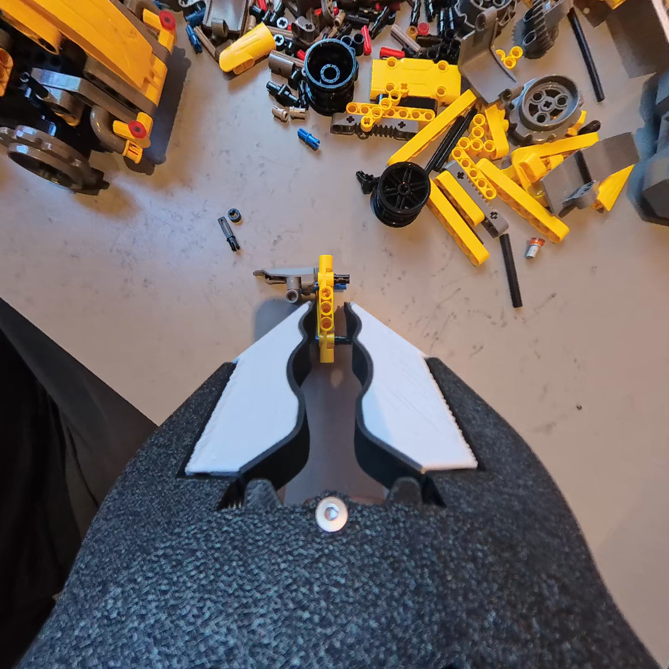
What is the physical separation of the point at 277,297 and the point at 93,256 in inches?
4.67

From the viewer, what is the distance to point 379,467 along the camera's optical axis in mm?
72

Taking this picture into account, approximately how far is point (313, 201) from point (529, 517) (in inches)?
7.16

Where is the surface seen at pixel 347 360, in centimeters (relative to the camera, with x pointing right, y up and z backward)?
(0.8, -1.6, -17.6)

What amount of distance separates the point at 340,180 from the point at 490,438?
0.171 m

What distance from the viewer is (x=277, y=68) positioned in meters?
0.180

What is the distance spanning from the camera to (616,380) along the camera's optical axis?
176mm

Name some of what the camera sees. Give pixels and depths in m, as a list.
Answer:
- grey connector [289, 275]: 0.160 m
- small black pin [228, 231]: 0.174 m
- short yellow holed beam [325, 311]: 0.148 m
- bare table [145, 289]: 0.176 m

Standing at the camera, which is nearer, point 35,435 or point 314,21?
point 314,21

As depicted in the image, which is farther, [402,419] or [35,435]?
[35,435]

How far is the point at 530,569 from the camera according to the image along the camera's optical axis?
45 mm

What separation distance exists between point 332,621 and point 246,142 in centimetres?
22.5

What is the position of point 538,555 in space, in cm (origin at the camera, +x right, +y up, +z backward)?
(3.6, -3.9, -5.0)

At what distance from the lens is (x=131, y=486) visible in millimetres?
59

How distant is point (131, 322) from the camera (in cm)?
17.5

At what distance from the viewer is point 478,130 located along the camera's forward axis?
0.177m

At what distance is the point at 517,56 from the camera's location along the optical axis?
17.8cm

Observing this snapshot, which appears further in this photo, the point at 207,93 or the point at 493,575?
the point at 207,93
